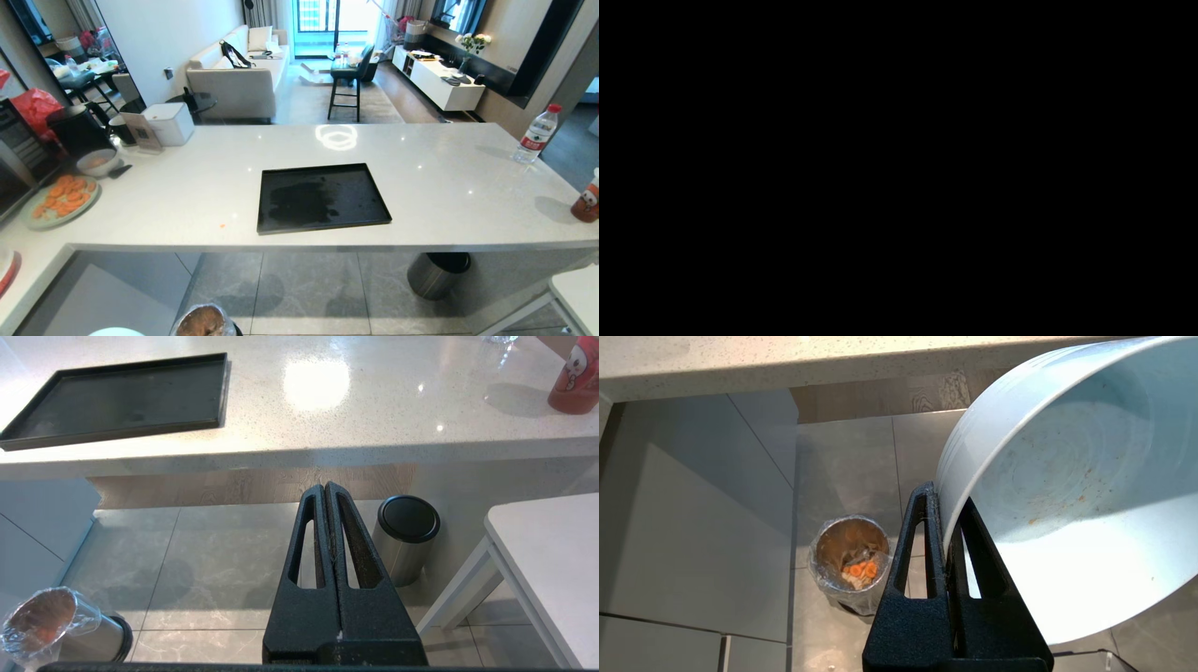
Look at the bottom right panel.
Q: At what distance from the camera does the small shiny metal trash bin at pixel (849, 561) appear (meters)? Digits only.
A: 1.095
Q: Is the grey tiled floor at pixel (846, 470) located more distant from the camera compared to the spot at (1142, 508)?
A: Yes.
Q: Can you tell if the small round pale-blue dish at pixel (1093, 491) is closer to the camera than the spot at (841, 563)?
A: Yes.
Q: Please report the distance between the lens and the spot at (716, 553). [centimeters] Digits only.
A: 64.4
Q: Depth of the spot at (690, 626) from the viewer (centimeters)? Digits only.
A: 54.3
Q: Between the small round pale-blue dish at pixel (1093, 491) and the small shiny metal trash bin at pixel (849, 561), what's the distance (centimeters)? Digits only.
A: 95.3
